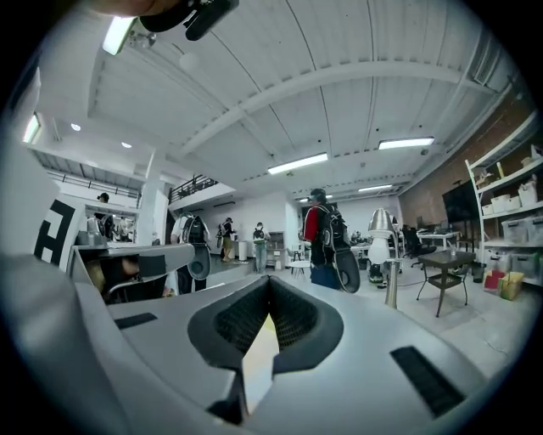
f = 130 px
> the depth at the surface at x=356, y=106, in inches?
Its depth is about 53.4 in.
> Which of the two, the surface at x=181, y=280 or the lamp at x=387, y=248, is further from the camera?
The surface at x=181, y=280 lies farther out.
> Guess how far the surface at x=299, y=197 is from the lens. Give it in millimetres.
About 5165 mm.
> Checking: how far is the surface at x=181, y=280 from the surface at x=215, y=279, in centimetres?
Looks like 150.2 cm.
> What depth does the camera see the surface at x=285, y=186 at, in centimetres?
The surface at x=285, y=186 sits about 440.4 cm away.
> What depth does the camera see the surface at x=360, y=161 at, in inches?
I'd say 108.8 in.
